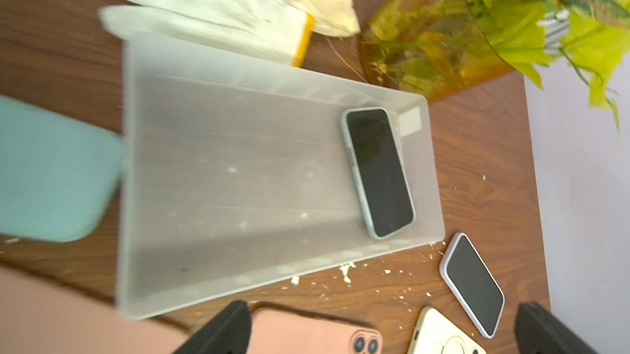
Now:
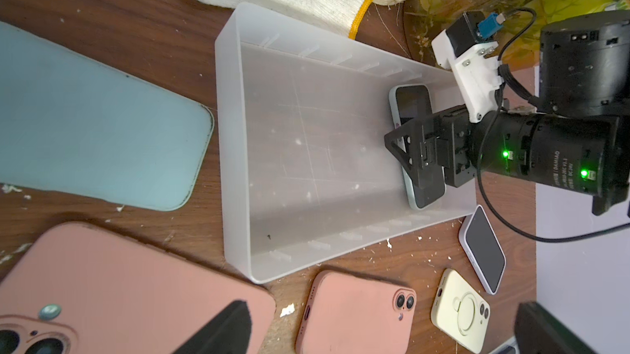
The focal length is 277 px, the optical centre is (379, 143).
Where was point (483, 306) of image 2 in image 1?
[476, 352]
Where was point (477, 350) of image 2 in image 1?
out of view
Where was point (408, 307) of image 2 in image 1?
[370, 352]
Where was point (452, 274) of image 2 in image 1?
[431, 313]
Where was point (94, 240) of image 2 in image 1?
out of view
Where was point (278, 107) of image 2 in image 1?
[209, 135]
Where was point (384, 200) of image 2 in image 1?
[338, 229]
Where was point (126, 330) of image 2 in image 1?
out of view
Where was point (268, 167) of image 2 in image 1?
[193, 196]
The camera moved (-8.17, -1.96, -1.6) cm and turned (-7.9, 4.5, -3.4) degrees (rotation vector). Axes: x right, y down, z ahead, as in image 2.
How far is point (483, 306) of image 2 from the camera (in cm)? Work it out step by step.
In image 1: (476, 352)
Lens distortion: small, but non-square pixels can throw off triangulation
Estimated depth ≈ 46.7 cm
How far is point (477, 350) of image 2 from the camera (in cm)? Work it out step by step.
In image 1: out of view, so can't triangulate
Estimated depth ≈ 44.5 cm
